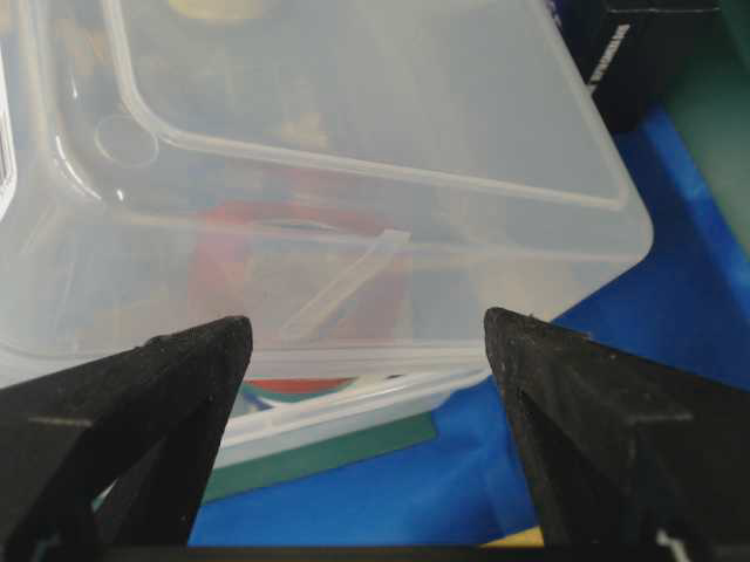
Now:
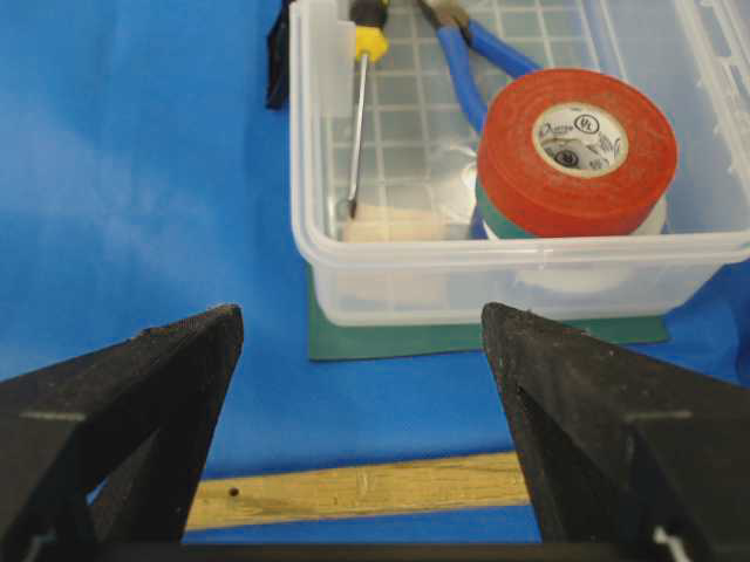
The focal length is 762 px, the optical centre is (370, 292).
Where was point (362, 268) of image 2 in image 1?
hidden
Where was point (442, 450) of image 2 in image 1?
out of view
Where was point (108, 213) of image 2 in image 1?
out of view
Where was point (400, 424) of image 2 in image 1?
out of view
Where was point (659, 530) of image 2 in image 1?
on the gripper
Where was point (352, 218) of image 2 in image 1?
hidden
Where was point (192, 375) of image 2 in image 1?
on the gripper
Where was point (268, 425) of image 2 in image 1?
out of view
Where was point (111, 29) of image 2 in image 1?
out of view
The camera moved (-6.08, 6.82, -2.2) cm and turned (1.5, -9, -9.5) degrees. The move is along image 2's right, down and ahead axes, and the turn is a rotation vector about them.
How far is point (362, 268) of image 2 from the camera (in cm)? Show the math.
Same point in image 1: hidden, so can't triangulate
Depth by eye ≈ 27.0 cm
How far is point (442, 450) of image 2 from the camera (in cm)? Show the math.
Same point in image 1: out of view, so can't triangulate
Depth by eye ≈ 31.2 cm
